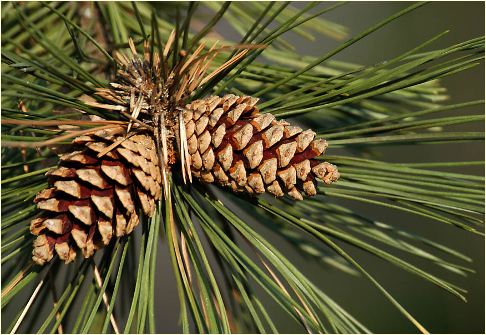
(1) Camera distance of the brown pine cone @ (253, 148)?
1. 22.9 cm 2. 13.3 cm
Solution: 1.
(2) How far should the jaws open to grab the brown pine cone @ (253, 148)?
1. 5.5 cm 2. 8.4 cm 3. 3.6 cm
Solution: 3.
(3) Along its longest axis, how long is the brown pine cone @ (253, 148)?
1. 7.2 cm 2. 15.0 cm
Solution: 1.
